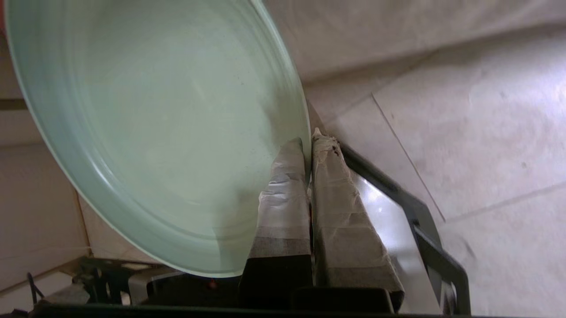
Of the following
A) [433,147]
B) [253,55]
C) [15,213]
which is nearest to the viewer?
[253,55]

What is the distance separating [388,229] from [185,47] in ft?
1.303

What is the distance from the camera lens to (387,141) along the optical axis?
0.646 meters

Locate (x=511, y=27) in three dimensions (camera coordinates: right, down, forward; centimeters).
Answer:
(39.0, -22.6, 48.5)

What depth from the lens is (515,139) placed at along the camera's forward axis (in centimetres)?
52.5

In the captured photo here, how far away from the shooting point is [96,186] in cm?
19.9

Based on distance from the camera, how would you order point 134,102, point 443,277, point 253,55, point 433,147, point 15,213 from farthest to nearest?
point 15,213 → point 433,147 → point 443,277 → point 134,102 → point 253,55

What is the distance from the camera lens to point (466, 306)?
42.5 cm

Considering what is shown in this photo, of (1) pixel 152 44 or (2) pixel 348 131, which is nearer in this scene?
(1) pixel 152 44

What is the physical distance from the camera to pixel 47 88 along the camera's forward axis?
0.576 feet

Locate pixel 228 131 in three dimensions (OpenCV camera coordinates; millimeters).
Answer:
(-36, -17, 182)

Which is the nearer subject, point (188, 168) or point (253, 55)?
point (253, 55)

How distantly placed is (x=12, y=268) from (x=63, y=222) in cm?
26.5

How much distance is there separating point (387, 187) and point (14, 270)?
1.747m

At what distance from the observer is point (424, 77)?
57.7cm

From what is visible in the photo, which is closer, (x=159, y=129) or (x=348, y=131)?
(x=159, y=129)

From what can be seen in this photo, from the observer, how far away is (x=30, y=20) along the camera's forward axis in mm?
156

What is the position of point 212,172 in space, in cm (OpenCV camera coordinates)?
(-5.1, 1.0, 19.9)

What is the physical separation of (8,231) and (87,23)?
169.4 cm

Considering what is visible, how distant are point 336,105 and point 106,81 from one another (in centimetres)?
56.2

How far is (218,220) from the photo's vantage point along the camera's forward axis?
0.672ft

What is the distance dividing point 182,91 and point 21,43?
0.089 metres

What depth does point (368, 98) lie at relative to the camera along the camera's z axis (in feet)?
2.130
